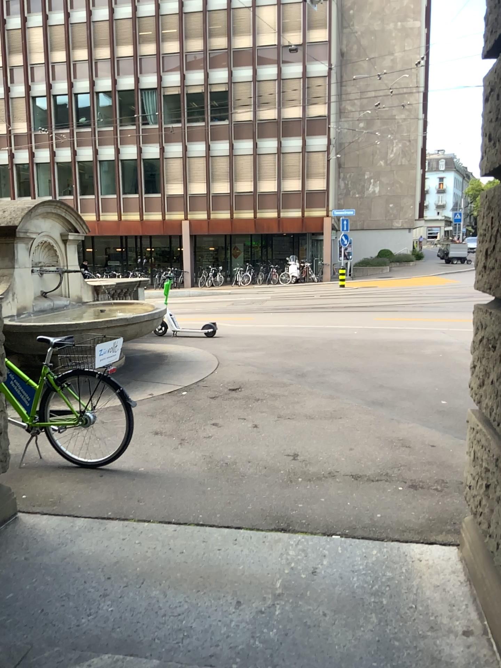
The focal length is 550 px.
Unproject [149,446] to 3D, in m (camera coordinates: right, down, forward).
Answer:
(-0.77, 0.92, 4.25)

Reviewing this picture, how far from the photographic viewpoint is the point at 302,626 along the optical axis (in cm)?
216

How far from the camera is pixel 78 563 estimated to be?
2.64m

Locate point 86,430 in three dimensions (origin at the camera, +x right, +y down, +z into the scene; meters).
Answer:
(-1.34, 0.85, 4.54)

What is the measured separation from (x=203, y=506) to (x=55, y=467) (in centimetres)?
120

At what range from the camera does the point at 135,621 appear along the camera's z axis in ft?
7.21

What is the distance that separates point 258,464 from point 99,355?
1.33 metres

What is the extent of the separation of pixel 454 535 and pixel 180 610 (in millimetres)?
1479

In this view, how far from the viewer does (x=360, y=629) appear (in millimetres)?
2145

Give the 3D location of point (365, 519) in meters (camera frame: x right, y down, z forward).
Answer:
(0.64, 1.06, 3.05)

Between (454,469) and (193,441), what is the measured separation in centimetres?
193

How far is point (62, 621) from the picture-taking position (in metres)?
2.20

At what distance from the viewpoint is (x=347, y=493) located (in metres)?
3.38

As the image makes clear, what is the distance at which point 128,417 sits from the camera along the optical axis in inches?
155

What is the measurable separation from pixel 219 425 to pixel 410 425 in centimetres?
161

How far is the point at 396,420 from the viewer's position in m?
4.80

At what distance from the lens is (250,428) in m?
4.66

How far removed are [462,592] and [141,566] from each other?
144cm
